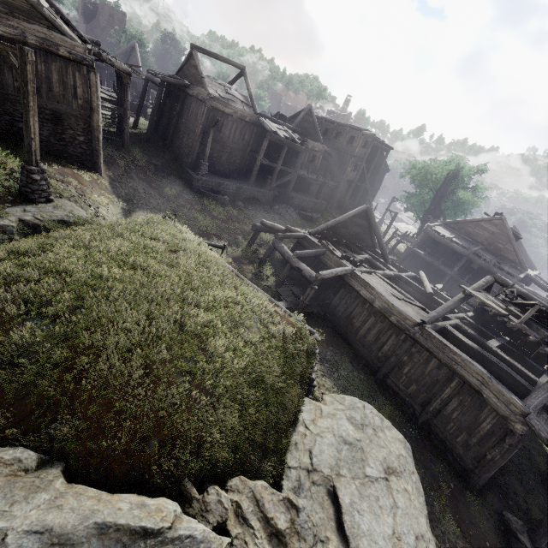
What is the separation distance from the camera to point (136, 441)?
520cm

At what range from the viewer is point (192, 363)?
258 inches

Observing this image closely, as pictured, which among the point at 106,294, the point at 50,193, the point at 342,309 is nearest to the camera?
the point at 106,294

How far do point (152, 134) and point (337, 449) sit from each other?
32.9 meters

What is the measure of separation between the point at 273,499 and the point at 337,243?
15.7 m

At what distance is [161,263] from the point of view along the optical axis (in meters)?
8.69

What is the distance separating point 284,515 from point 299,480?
8.24 feet

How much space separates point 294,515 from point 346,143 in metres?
36.3

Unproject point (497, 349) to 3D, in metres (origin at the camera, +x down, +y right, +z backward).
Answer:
(3.92, 11.58, -14.17)

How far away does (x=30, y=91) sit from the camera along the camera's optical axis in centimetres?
884

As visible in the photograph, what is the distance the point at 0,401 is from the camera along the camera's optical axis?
16.9ft

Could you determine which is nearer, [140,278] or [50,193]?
[140,278]

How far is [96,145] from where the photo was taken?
15.3 m

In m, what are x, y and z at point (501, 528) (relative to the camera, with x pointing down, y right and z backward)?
(9.01, 8.04, -9.69)

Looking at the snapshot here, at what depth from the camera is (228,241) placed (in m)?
19.6

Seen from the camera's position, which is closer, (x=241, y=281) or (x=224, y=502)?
(x=224, y=502)

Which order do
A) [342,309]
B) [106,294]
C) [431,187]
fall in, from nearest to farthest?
[106,294], [342,309], [431,187]

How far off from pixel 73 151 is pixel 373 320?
61.3 ft

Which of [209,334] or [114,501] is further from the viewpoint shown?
[209,334]

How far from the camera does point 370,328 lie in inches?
572

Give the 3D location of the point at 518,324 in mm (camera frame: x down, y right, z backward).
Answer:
(2154, 10337, -11586)

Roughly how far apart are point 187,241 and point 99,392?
648 centimetres

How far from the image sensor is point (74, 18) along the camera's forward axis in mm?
74312
